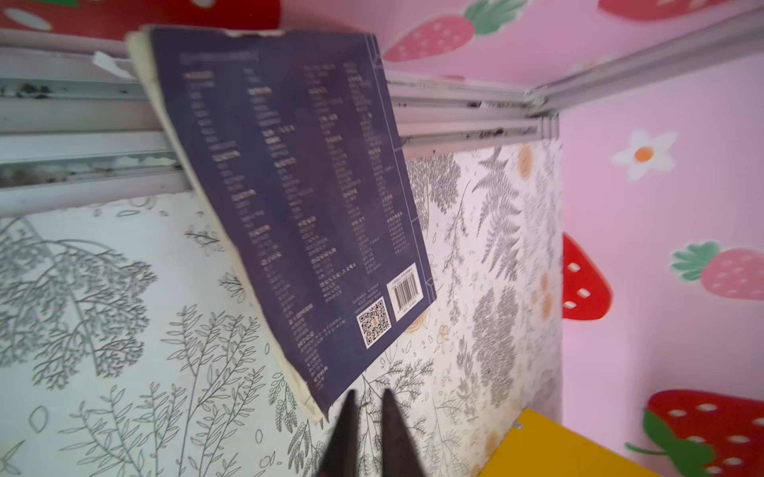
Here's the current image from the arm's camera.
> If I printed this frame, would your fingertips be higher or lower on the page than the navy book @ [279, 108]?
lower
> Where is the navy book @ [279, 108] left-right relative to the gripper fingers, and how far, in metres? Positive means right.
-0.043
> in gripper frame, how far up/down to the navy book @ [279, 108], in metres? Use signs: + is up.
0.087
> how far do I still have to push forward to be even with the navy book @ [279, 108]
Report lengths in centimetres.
8.6
